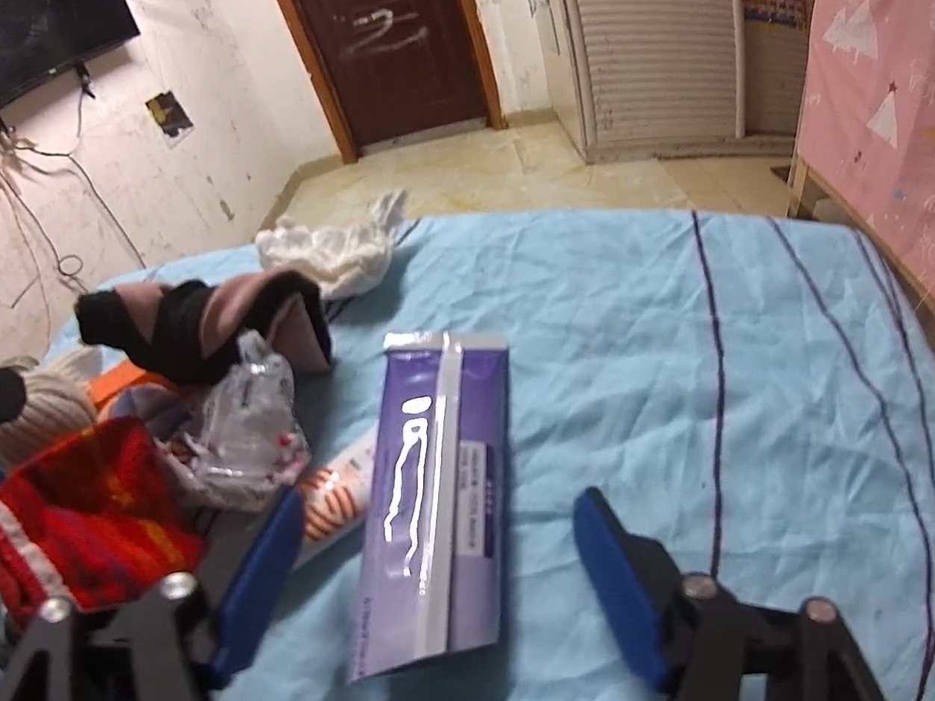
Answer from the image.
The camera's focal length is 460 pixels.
For my lab report, what is the width of the flat purple wrapper? Reply in plain English.

I'd say 3.7 cm.

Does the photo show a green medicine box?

no

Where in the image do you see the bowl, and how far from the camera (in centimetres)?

I can't answer that: there isn't a bowl in the photo.

